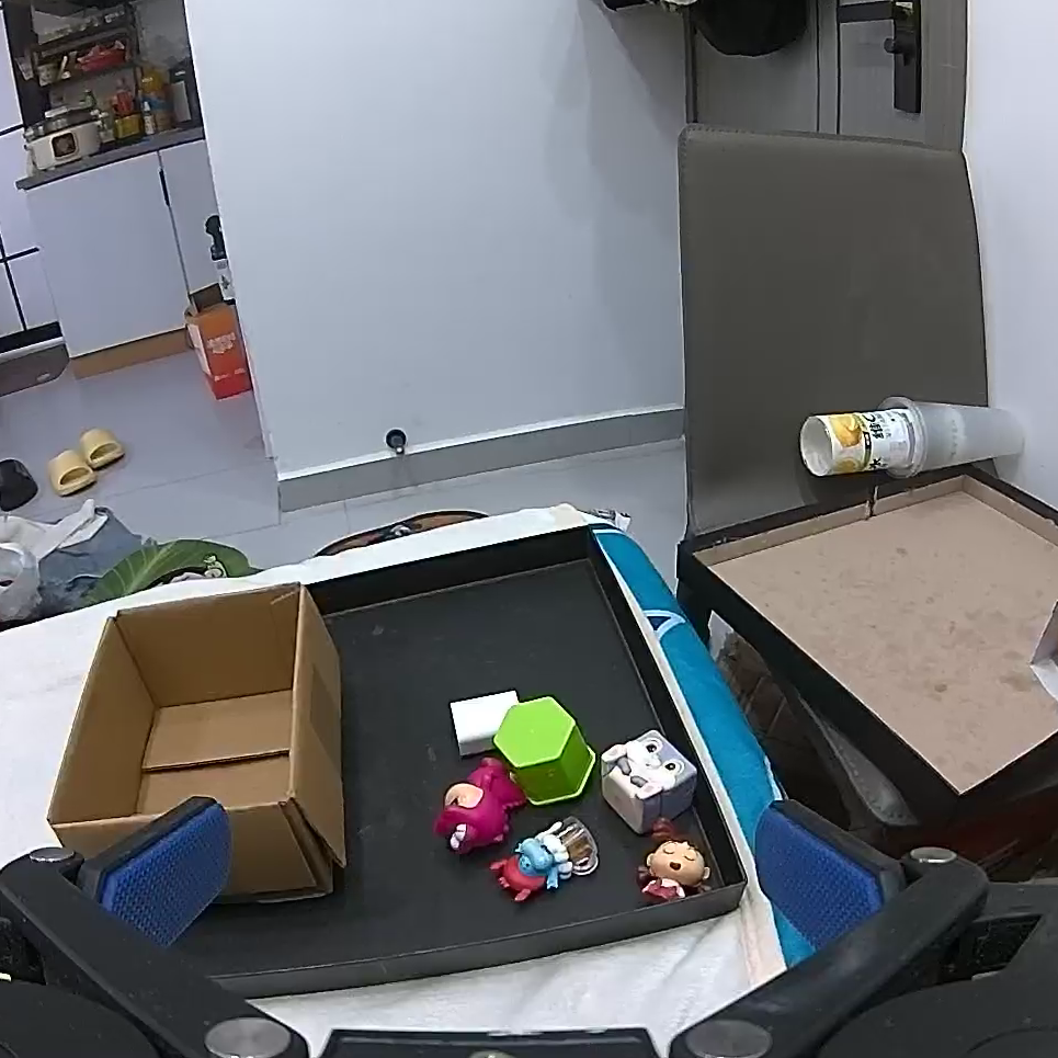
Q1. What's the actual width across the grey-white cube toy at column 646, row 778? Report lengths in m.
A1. 0.055 m.

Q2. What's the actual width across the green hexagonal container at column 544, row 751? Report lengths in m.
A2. 0.050 m.

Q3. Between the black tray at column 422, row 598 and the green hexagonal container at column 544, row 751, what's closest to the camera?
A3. The green hexagonal container.

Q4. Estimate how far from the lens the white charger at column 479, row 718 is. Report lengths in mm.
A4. 558 mm.

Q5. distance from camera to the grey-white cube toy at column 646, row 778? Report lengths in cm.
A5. 47.7 cm.

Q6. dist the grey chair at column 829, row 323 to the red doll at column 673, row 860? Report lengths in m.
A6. 0.611 m.

